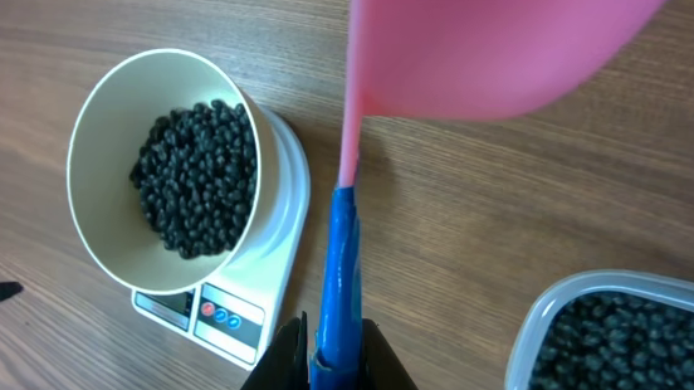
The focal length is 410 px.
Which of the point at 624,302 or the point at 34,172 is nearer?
the point at 624,302

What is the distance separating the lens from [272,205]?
28.9 cm

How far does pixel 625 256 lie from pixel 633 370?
0.074 m

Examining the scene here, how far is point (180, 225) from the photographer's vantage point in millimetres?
317

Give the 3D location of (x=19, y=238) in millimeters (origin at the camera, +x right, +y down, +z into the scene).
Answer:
(-391, 52, 468)

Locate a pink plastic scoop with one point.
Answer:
(488, 39)

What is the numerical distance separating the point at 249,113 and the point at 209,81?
0.071 metres

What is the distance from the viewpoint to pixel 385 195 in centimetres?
32.8

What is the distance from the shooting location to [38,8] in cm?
46.0

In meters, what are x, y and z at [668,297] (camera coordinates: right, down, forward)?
(0.160, 0.051, 0.207)

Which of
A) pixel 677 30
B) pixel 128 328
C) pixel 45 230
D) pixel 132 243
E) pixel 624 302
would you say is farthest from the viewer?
pixel 45 230

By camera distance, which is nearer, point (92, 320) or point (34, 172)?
point (92, 320)

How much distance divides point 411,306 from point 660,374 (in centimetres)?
15.4

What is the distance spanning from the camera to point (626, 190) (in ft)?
0.909

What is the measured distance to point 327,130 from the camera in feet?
1.129

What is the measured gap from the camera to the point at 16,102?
47.0cm

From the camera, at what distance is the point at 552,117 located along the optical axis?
0.954ft

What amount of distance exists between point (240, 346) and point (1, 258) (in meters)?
0.357
